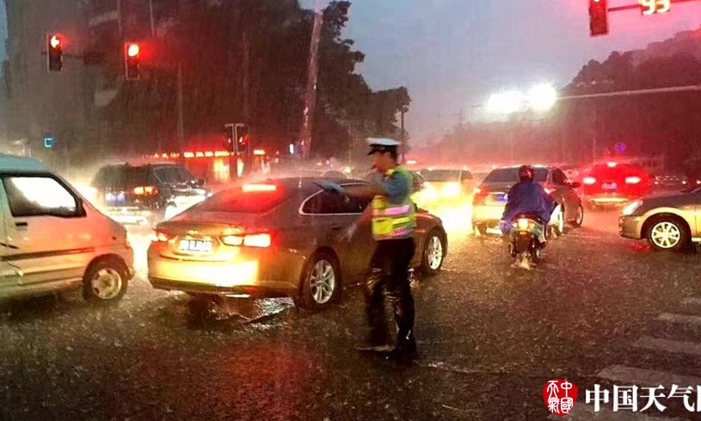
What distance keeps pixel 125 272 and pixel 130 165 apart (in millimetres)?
8853

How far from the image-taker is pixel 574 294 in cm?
901

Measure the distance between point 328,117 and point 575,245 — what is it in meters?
25.9

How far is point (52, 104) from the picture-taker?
215ft

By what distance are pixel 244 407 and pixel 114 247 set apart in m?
4.44

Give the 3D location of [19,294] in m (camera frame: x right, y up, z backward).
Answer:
(-3.55, -0.90, -7.81)

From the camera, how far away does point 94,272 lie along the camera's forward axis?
28.2ft

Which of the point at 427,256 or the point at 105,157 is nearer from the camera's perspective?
the point at 427,256

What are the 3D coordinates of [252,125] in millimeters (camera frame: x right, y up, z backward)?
(-4825, 4188, -35981)

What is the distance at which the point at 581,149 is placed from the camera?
74.7 metres

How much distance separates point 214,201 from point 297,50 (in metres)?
28.9

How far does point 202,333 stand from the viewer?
715 cm

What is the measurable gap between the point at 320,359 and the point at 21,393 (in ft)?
7.65

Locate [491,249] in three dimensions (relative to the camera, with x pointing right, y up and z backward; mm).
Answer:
(2572, -705, -13530)

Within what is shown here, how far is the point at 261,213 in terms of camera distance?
305 inches

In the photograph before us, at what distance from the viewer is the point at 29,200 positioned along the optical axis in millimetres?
8045

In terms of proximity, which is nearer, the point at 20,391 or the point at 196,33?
the point at 20,391

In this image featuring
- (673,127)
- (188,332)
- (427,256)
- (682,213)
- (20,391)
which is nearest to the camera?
(20,391)

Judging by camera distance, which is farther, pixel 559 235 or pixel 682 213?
pixel 559 235

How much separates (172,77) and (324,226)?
29.8m

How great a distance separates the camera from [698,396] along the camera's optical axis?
5291 millimetres

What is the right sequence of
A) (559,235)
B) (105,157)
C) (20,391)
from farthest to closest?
(105,157)
(559,235)
(20,391)

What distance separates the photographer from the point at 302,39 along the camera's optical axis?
36.4 metres
